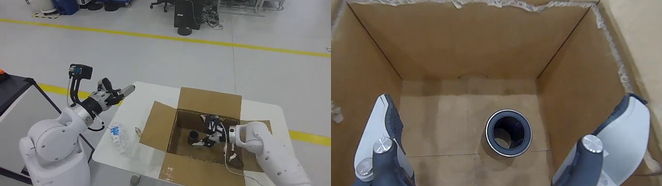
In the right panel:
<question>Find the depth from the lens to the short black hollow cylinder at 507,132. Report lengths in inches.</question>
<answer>Roughly 10 inches.</answer>
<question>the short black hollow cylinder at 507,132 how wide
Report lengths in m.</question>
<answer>Roughly 0.05 meters.</answer>
